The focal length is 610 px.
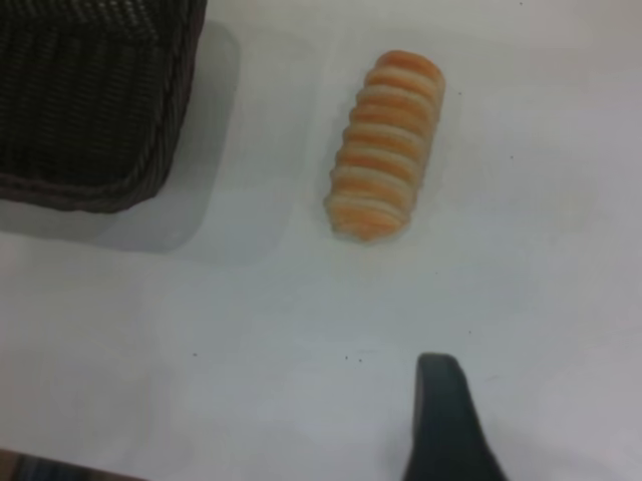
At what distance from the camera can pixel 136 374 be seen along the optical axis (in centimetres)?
43.3

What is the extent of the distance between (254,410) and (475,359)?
0.156 metres

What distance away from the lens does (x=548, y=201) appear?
449 mm

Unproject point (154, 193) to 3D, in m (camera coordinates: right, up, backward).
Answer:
(-0.113, 0.036, -0.430)

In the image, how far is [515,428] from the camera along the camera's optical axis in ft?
1.328

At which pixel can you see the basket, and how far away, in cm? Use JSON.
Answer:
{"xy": [90, 99], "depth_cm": 47.7}

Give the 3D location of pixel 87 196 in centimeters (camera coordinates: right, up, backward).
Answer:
(-13.9, 3.0, -37.5)

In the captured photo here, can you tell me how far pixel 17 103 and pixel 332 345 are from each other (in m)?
0.308

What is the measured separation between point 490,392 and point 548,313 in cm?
6.9

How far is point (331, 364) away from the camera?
0.425 m

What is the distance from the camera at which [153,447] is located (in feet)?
1.370

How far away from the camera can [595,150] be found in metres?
0.458

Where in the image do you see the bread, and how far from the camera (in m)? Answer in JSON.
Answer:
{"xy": [386, 142], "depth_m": 0.423}

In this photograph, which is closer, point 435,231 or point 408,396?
point 408,396

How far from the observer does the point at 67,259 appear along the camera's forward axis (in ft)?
1.515

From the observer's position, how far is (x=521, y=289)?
1.416ft

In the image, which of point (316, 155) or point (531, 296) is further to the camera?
point (316, 155)

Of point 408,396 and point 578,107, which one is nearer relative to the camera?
point 408,396

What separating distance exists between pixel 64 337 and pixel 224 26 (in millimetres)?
279
